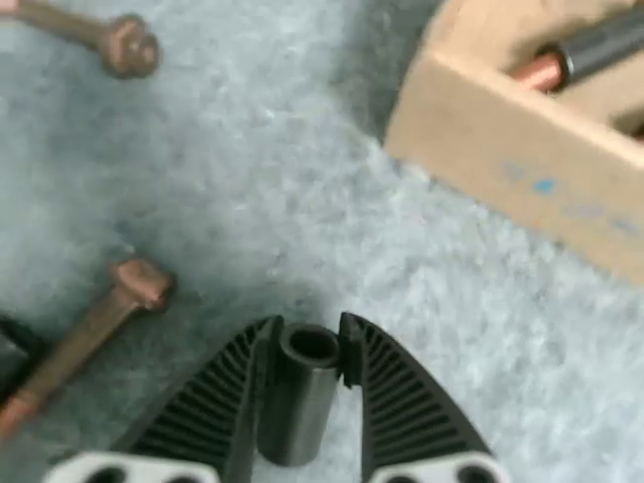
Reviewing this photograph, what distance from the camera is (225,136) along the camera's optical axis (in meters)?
0.148

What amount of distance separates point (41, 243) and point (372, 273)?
99mm

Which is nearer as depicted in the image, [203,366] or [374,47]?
[203,366]

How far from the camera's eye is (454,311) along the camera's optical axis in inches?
5.45

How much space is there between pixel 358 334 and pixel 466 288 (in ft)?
0.150

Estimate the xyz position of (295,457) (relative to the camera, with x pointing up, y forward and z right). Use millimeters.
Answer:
(-55, 117, -10)

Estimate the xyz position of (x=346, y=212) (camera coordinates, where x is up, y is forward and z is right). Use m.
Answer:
(0.009, 0.144, 0.004)

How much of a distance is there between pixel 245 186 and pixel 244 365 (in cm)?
6.2

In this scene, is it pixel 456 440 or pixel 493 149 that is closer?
pixel 456 440

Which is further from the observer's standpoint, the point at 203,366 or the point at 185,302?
the point at 185,302

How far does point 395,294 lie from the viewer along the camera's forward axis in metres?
0.138

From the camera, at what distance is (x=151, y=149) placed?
0.475 ft

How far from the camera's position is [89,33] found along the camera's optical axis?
14.8 cm

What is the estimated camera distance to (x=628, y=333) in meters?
0.141

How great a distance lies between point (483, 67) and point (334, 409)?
0.315 feet

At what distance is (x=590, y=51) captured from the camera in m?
0.148

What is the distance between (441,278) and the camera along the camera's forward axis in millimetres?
141
